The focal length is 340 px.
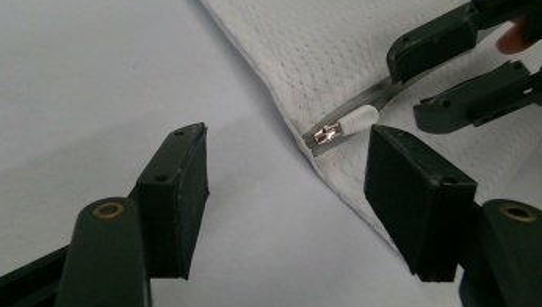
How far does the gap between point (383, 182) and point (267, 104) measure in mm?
84

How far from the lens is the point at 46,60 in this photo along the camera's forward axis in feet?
0.44

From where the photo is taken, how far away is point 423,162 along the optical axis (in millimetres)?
80

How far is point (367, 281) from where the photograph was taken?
14.9 centimetres

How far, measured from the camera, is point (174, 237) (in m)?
0.07

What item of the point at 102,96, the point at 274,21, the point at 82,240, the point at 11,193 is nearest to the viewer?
the point at 82,240

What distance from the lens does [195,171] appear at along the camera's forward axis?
0.09 m

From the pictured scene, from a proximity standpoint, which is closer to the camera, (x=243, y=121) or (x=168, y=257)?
(x=168, y=257)

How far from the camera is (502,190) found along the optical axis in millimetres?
199

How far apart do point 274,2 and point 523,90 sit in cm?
12.4

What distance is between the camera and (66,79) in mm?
135

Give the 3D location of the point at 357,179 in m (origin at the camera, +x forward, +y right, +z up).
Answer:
(0.165, 0.041, -0.012)

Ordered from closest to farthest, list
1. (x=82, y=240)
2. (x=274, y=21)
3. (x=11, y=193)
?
(x=82, y=240) < (x=11, y=193) < (x=274, y=21)

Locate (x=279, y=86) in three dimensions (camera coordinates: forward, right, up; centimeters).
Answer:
(16.3, 0.4, 3.2)

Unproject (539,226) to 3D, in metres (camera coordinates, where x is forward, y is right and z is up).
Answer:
(0.066, 0.050, -0.014)

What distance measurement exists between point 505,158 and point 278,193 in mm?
150

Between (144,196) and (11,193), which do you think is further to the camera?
(11,193)

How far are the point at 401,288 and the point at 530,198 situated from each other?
0.364 feet

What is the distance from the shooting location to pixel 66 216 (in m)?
0.12

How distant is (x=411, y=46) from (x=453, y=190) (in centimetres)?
10.6

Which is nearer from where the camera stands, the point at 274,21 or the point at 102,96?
the point at 102,96

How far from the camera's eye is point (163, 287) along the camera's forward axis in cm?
12.1

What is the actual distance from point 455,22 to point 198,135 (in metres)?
0.13
